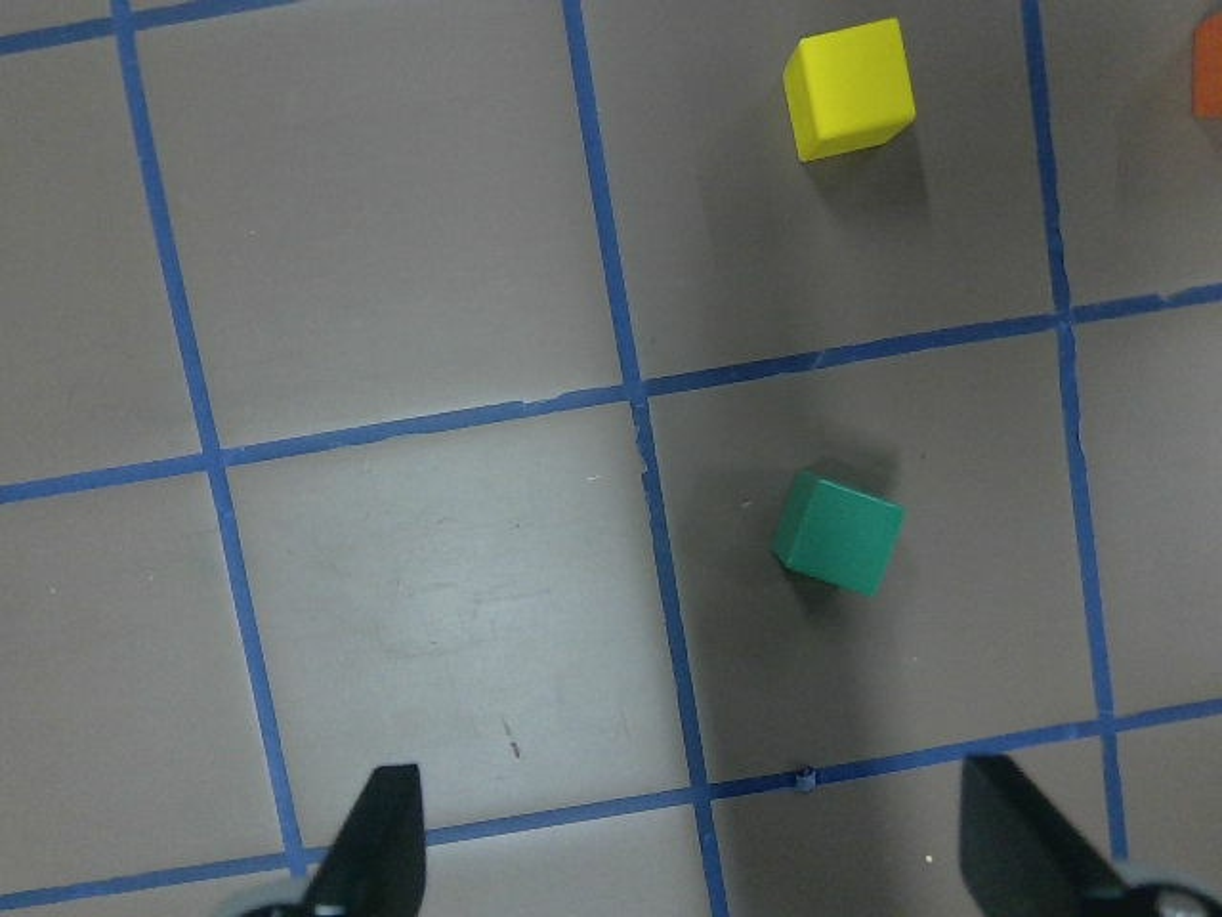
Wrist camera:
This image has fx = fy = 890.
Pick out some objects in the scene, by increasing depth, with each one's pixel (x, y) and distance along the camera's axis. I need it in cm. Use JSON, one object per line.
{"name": "yellow cube", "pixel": [848, 90], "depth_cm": 43.0}
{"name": "green cube", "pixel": [829, 532], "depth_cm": 45.0}

